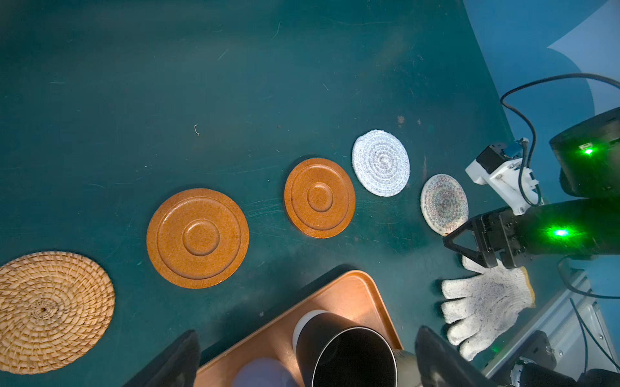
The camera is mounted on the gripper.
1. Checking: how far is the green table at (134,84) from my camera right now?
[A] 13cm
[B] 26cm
[B] 26cm
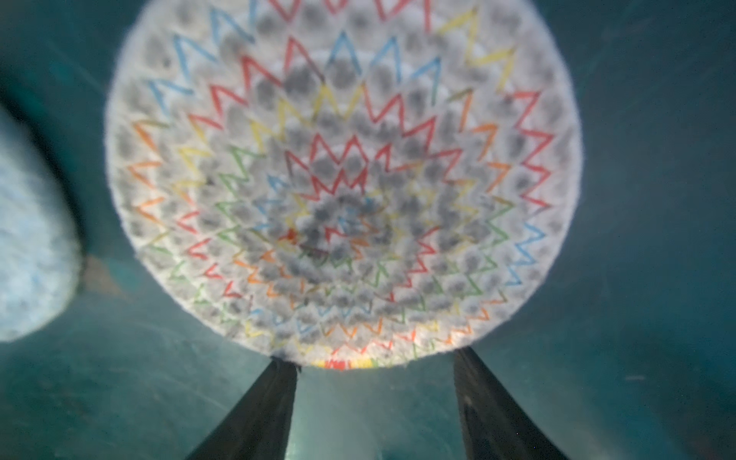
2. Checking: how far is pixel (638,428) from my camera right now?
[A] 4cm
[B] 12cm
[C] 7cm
[B] 12cm
